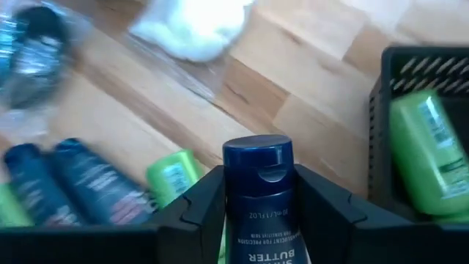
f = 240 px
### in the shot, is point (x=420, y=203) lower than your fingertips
Yes.

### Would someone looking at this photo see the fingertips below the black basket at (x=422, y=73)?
Yes.

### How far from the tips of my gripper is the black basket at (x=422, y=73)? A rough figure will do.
I estimate 13 centimetres.

